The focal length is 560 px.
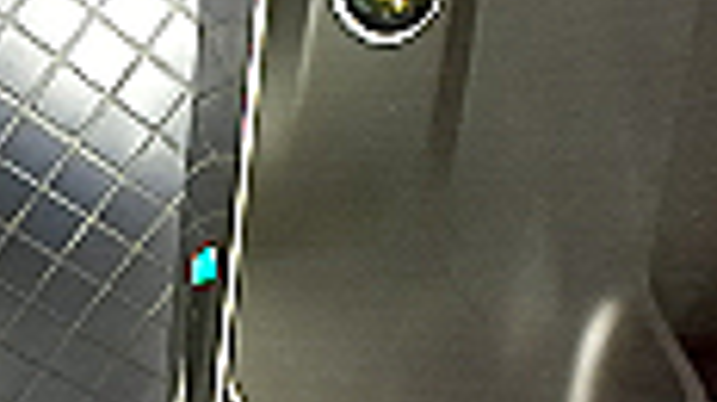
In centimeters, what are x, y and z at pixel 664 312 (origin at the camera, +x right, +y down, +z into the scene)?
(18.3, 6.8, 35.5)

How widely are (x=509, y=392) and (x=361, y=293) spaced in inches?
3.95

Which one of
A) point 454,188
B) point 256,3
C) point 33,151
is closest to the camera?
point 256,3

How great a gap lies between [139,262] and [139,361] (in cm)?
10.8

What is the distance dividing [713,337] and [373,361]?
233mm

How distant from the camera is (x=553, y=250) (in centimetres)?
29.9

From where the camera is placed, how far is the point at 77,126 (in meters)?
0.477

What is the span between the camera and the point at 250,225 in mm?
246

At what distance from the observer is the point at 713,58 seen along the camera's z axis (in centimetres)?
37.3

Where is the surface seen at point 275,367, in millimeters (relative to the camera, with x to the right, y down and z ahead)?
(-39, 79, 254)

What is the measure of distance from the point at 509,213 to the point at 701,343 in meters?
0.175

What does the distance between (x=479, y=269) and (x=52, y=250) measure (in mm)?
404

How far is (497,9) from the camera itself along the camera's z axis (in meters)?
0.281

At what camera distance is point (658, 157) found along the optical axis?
0.316 meters

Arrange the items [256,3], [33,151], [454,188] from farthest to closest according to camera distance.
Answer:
[33,151], [454,188], [256,3]

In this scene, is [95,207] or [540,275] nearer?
[540,275]

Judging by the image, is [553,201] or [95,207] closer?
[553,201]

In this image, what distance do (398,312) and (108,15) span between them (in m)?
0.377

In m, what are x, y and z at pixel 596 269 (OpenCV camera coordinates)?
(0.124, 0.036, 0.307)

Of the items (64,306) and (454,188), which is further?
(64,306)

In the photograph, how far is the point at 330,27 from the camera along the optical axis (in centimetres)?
24.6

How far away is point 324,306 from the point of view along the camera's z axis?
0.855 ft

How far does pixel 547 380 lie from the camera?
0.302 metres
